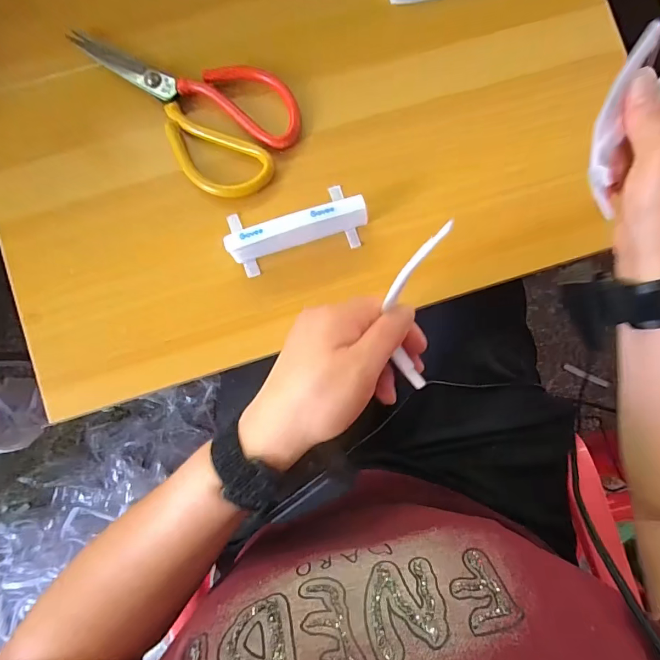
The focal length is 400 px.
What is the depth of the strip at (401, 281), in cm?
25.3
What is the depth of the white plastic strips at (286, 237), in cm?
34.6
